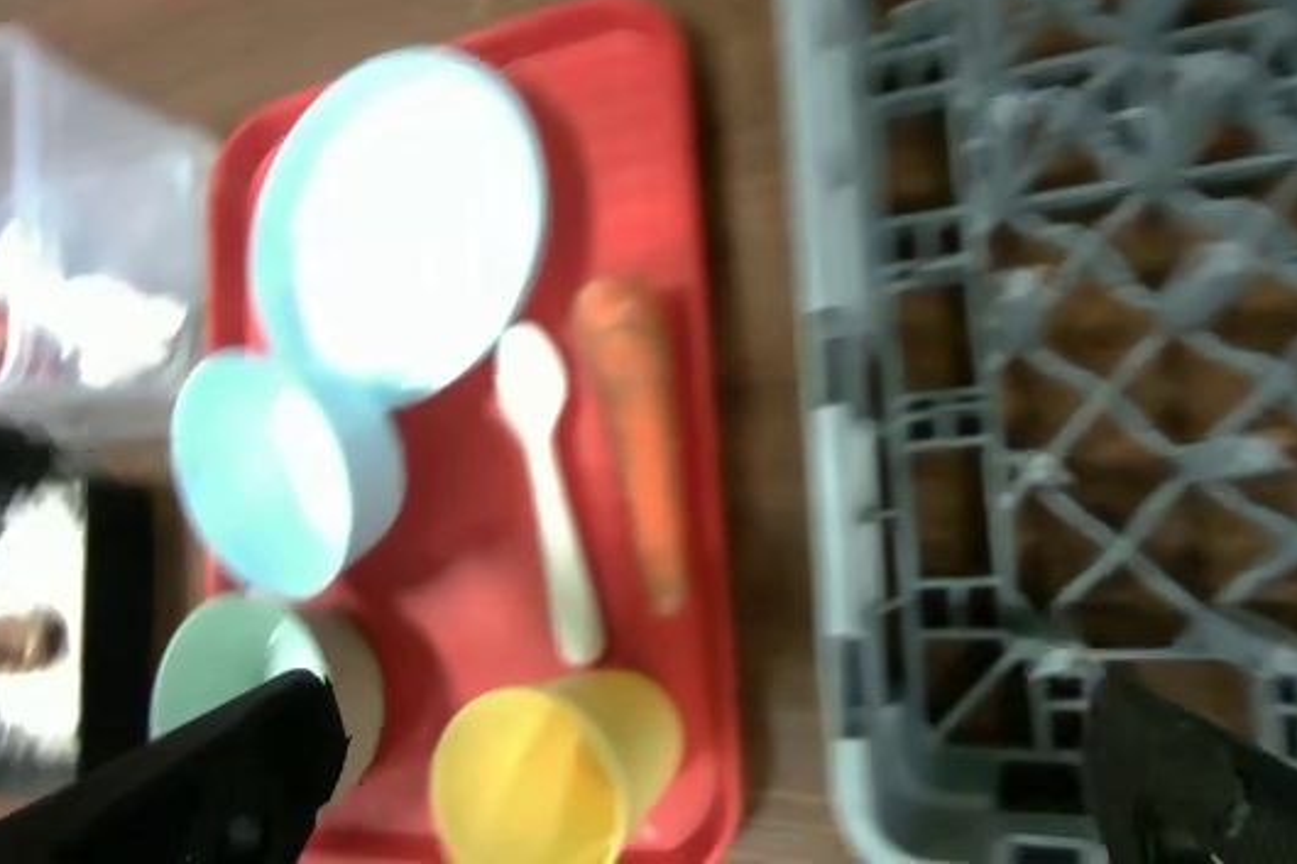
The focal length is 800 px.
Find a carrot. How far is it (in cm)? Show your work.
Pixel: (620, 324)
Edge pixels: (606, 280), (687, 567)
Size in pixels = sqrt((687 - 606)^2 + (567 - 280)^2) = 298 px
Physical size: about 12.5 cm
Distance = focal length * physical size / size in pixels = 800 * 12.5 / 298 = 33.6 cm
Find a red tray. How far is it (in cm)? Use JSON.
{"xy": [446, 603], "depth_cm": 38.9}
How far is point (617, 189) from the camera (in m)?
0.376
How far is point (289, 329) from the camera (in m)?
0.429
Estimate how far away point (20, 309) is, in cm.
37.2
